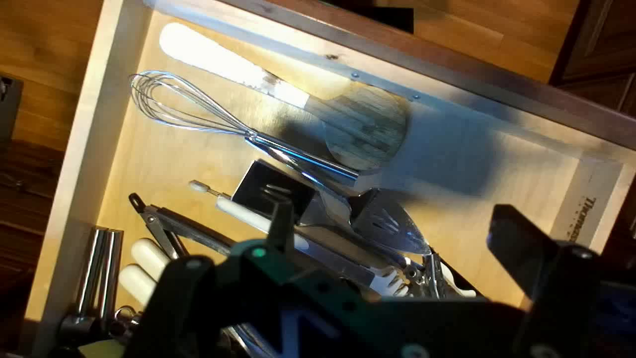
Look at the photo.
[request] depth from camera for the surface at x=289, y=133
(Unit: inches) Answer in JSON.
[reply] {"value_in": 18}
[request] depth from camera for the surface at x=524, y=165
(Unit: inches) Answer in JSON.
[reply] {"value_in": 19}
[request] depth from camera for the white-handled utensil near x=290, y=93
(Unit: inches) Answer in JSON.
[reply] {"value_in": 17}
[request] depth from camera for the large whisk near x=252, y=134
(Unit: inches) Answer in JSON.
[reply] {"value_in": 17}
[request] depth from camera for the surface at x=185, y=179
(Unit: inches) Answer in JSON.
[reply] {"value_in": 18}
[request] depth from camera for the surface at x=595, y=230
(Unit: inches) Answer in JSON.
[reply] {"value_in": 17}
